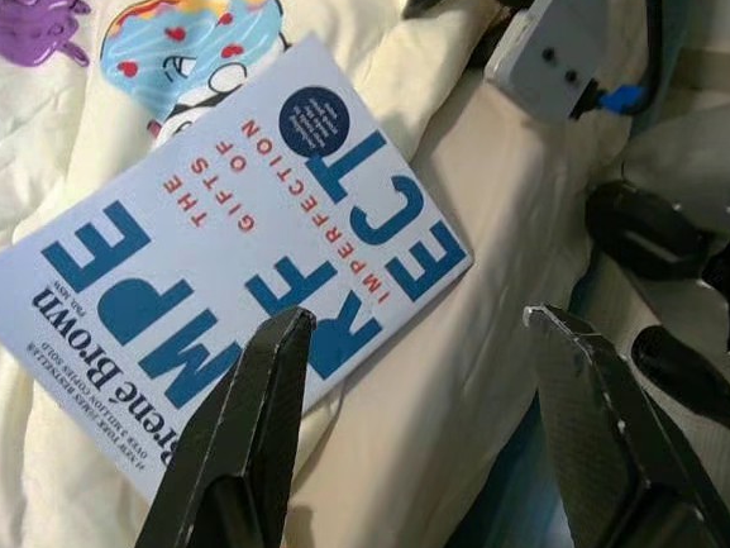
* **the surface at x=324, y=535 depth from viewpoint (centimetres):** 22.9
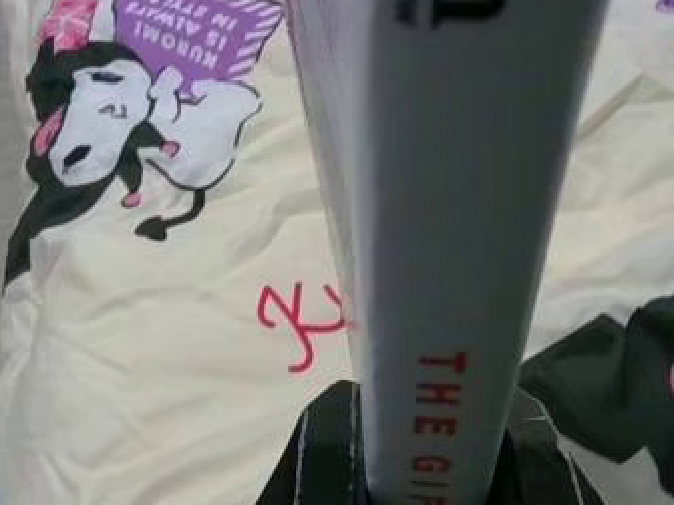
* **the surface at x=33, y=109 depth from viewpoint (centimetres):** 56.8
